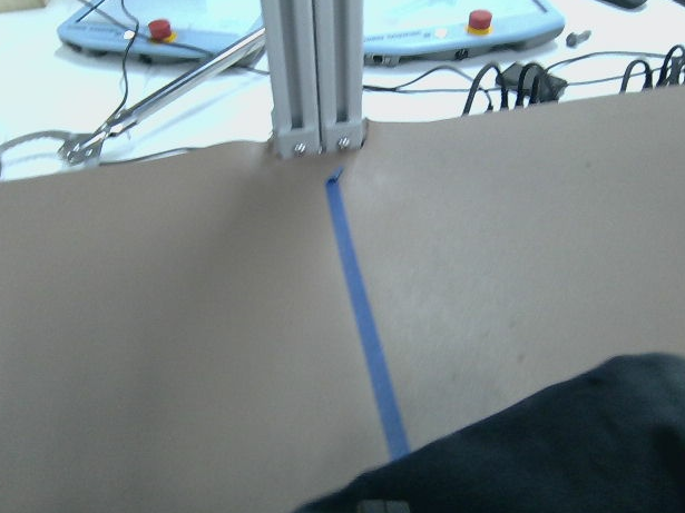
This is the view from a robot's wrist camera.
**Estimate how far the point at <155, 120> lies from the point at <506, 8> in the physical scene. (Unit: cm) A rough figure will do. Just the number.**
49

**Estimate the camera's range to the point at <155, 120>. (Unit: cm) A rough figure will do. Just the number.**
61

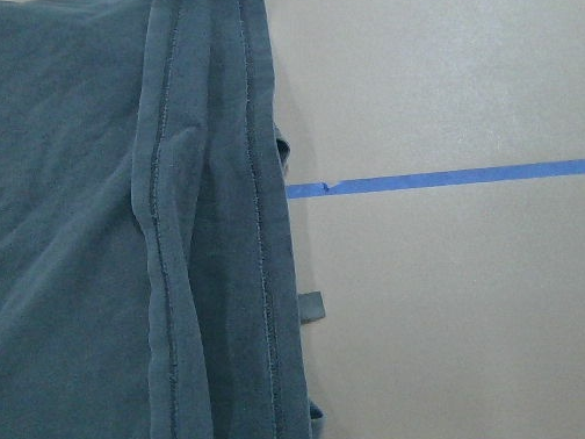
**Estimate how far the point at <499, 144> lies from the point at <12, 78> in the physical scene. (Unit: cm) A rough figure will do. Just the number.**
37

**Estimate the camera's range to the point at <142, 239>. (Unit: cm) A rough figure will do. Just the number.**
36

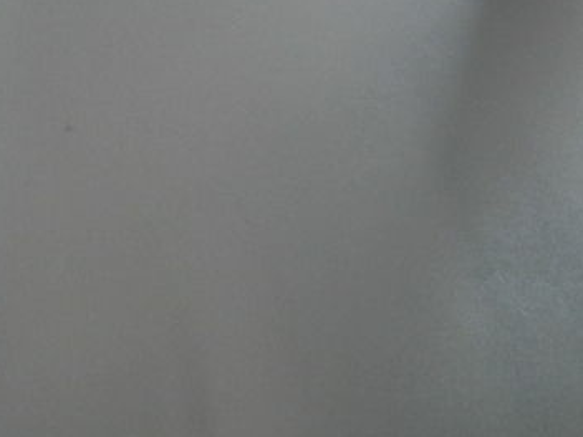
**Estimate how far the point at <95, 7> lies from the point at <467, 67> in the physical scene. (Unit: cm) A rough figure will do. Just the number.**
19

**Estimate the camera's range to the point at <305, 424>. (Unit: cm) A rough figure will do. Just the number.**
29

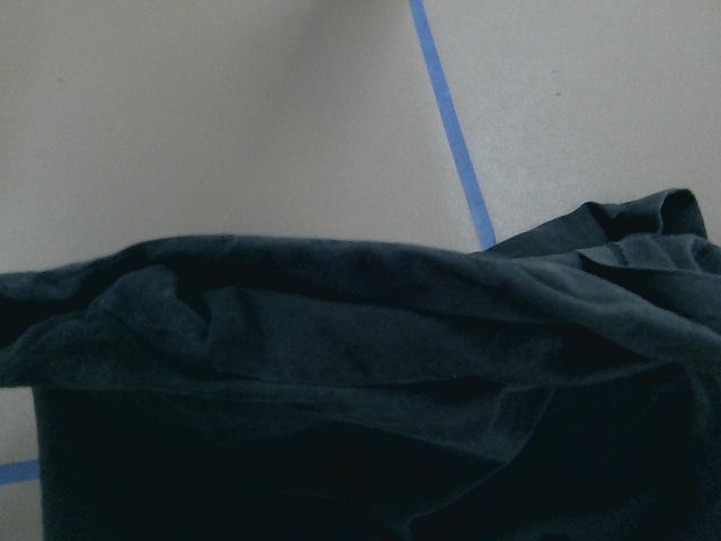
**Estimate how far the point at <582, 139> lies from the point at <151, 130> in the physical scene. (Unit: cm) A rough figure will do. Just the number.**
29

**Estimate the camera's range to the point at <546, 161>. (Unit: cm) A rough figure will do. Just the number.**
33

